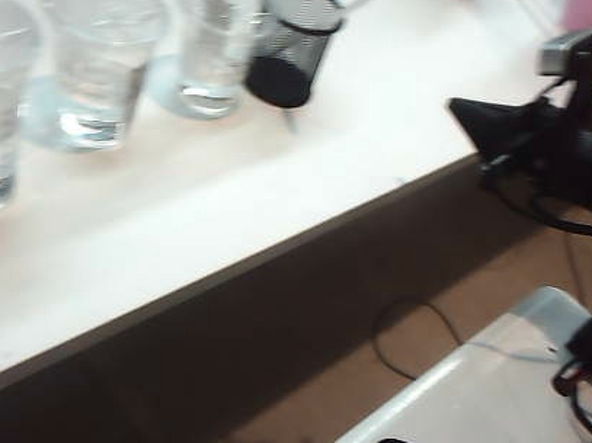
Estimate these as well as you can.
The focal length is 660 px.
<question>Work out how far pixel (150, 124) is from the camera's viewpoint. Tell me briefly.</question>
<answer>The scene depth at pixel (150, 124) is 0.637 m.</answer>
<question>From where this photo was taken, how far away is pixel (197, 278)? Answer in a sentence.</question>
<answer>Seen from the camera, pixel (197, 278) lies at a depth of 0.539 m.</answer>
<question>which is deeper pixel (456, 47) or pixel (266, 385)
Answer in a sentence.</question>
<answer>Between pixel (456, 47) and pixel (266, 385), the more distant from the lens is pixel (266, 385).</answer>
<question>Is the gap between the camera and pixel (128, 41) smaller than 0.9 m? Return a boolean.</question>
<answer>true</answer>
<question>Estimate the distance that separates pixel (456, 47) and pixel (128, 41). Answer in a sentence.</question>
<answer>The real-world distance between pixel (456, 47) and pixel (128, 41) is approximately 0.552 m.</answer>
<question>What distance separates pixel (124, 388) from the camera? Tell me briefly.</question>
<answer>In camera coordinates, pixel (124, 388) has a depth of 1.292 m.</answer>
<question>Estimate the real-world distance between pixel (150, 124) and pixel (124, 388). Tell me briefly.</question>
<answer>distance from pixel (150, 124) to pixel (124, 388) is roughly 0.802 m</answer>
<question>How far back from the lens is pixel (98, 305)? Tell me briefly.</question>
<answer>The camera is separated from pixel (98, 305) by 0.495 m.</answer>
